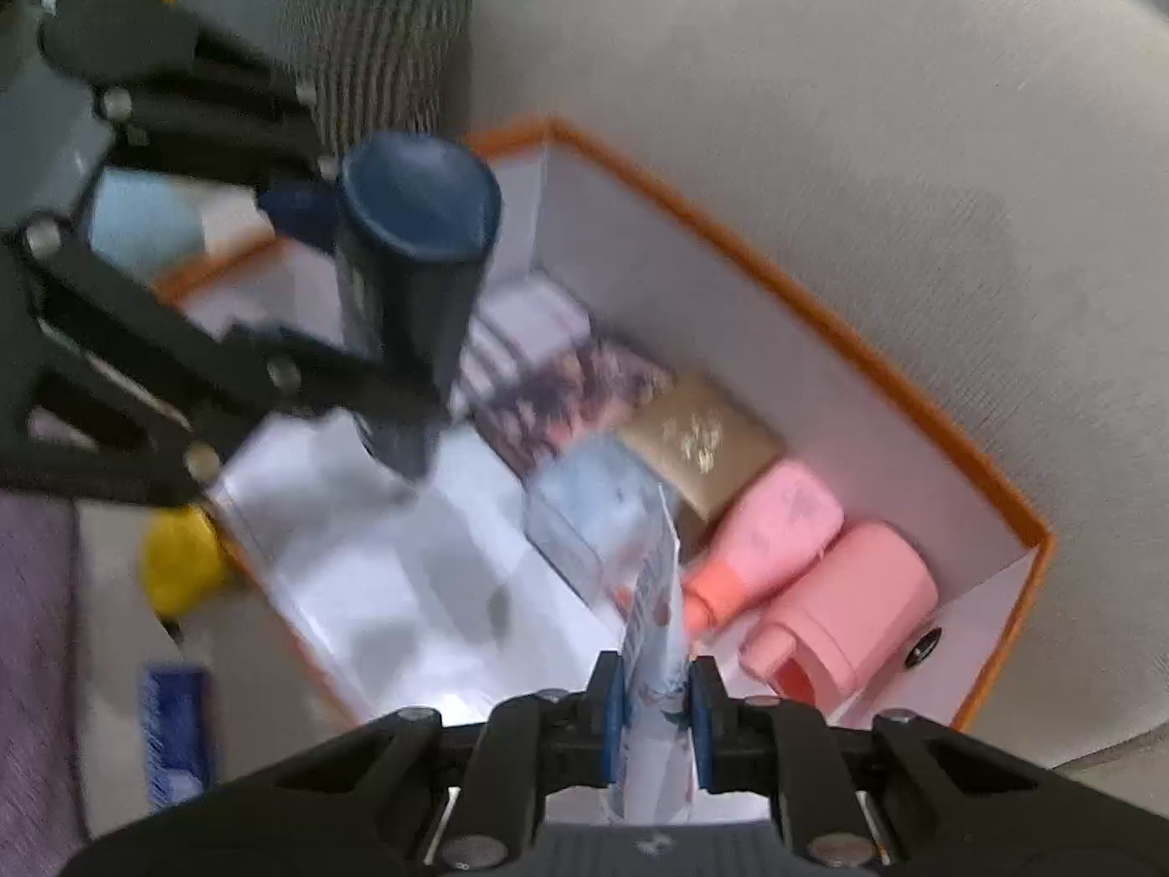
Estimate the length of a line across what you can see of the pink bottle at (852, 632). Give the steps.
Real span ≈ 4.2 cm
Opposite edges: (799, 580), (884, 664)
Span in pixels = √((884 - 799)² + (664 - 580)²) = 120 px
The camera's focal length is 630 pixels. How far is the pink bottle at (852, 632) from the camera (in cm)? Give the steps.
Depth = focal length × real span / span in pixels = 630 × 4.2 / 120 = 22.1 cm
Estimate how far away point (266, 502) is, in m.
0.233
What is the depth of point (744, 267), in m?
0.200
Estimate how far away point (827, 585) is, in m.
0.212
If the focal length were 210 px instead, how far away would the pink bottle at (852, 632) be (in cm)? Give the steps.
Depth = focal length × real span / span in pixels = 210 × 4.2 / 120 = 7.3 cm
